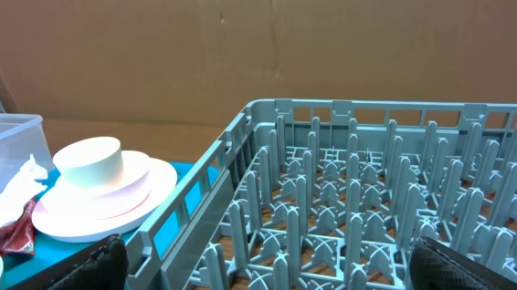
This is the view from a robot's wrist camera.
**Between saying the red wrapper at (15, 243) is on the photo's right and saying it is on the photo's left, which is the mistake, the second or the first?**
the first

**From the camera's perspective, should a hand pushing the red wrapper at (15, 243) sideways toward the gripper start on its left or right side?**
left

